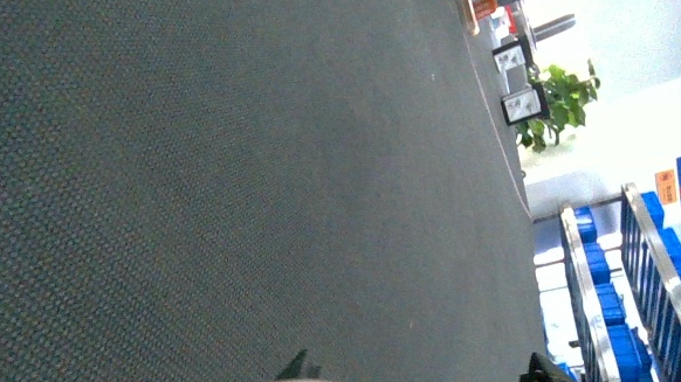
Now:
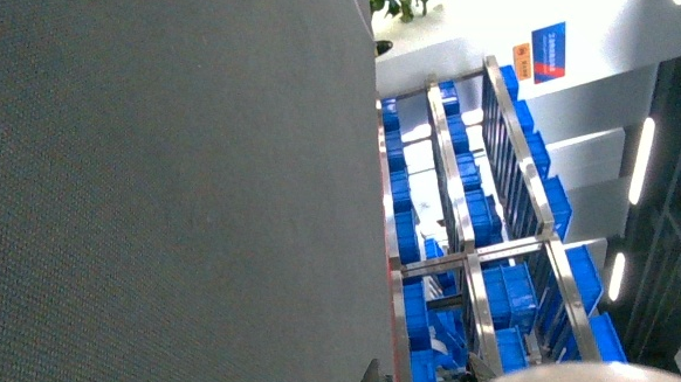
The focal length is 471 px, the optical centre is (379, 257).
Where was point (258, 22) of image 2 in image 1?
[478, 315]
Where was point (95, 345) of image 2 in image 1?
out of view
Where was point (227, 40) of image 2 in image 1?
[469, 366]
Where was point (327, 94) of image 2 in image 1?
[515, 331]
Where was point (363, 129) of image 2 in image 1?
[536, 338]
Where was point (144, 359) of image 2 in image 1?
out of view
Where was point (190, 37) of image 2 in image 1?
out of view
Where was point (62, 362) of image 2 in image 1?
out of view
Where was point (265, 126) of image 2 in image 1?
out of view
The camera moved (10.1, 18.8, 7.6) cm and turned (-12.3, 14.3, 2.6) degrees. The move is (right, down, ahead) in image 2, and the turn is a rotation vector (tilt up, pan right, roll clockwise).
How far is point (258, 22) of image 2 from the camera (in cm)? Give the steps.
In image 1: (478, 315)
Lens distortion: small
With the camera's turn undone = (478, 315) rotated by (12.3, -14.3, -2.6) degrees = (359, 211)
Shift in y = 211 - 22 = 189 px
Pixels from centre = 211 - 257 = -46 px
Depth = (focal length × move down - pixels from centre × move ahead) / shift = (471 × 18.8 - (-46) × 7.6) / 189 = (8854.8 - (-349.6)) / 189 = 9204.4 / 189 = 48.7 cm
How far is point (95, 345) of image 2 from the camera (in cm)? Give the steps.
In image 1: out of view, so can't triangulate
Depth ≈ 19.1 cm
